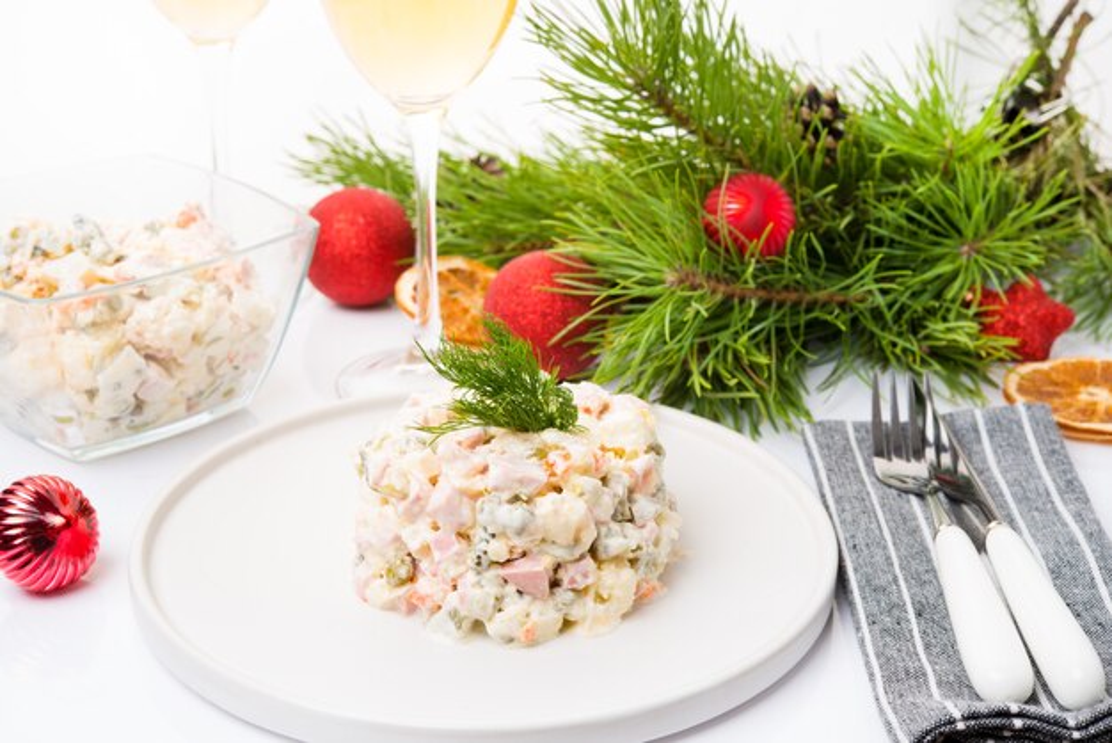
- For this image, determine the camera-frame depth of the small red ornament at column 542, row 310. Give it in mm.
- That's 877 mm.
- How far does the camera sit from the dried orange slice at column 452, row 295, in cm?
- About 95.7 cm from the camera.
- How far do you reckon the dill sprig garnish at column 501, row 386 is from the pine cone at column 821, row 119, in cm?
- They're about 26.5 cm apart.
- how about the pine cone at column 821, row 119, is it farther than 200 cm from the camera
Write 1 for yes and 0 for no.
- 0
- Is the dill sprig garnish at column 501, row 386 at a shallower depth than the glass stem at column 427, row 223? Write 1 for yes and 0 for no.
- 1
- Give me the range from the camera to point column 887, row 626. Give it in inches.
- 28.3 in from the camera.
